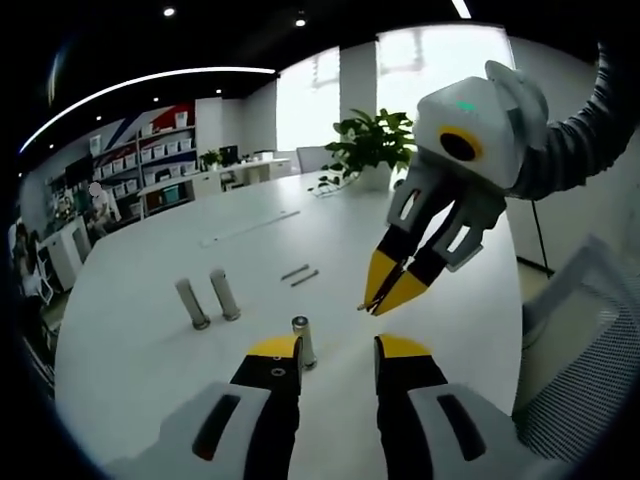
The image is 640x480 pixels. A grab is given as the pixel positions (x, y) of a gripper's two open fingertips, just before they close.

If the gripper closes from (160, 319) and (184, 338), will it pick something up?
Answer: No

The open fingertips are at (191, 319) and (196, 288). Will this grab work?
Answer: Yes

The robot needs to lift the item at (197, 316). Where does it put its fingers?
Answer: [[178, 305], [204, 301]]

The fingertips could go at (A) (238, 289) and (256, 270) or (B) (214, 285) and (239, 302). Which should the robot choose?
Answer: B

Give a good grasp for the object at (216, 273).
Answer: [[208, 299], [239, 289]]

